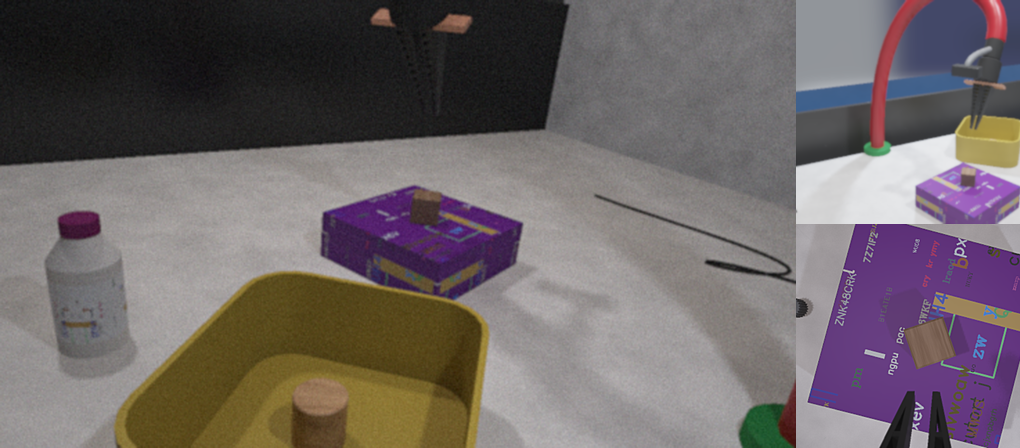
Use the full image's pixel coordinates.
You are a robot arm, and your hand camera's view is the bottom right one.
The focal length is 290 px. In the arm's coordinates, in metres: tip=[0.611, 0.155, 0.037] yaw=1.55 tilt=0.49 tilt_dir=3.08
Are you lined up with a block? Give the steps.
Block: pixel (930, 342)
Going straight down, the gripper lands at: (932, 364)
Error right in the picture ~ -0.001 m
Error up in the picture ~ 0.020 m
Picture right, in the arm's axes = (cos(yaw), sin(yaw)) = (cos(1.55), sin(1.55)) = (0.021, 1.000)
Picture up, in the arm's axes = (-sin(yaw), cos(yaw)) = (-1.000, 0.021)
Move = error right * picture right + error up * picture up = -0.001 * (0.021, 1.000) + 0.020 * (-1.000, 0.021) = (-0.020, -0.001) m
Target = tip + move = (0.611, 0.155) + (-0.020, -0.001) = (0.591, 0.154) m
Distance to move = sqrt((-0.020)**2 + (-0.001)**2) = 0.02002 m
Lined up (within 0.02 m)? 0.02002 >= 0.02, so no
